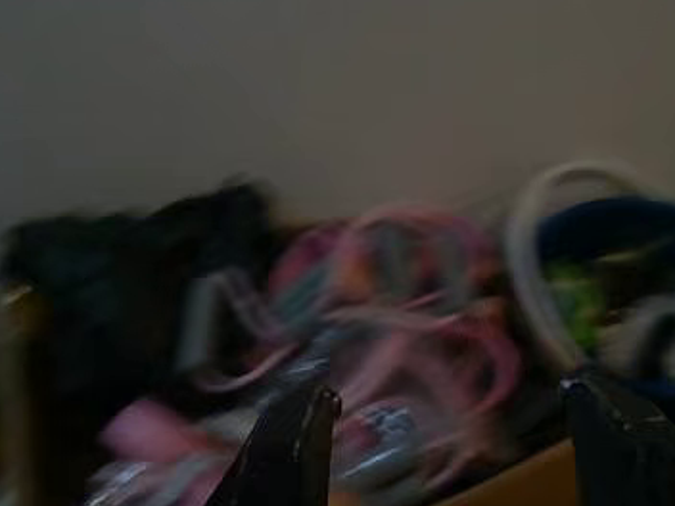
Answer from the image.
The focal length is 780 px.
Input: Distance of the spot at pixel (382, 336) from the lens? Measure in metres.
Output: 0.754m
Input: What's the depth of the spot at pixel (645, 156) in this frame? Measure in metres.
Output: 0.943m
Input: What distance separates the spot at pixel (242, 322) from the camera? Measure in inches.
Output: 30.9in
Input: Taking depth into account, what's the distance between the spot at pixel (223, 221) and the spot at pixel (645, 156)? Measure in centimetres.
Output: 50.7cm
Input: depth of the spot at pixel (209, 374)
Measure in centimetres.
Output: 77.2cm
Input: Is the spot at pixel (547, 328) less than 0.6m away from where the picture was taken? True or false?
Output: false
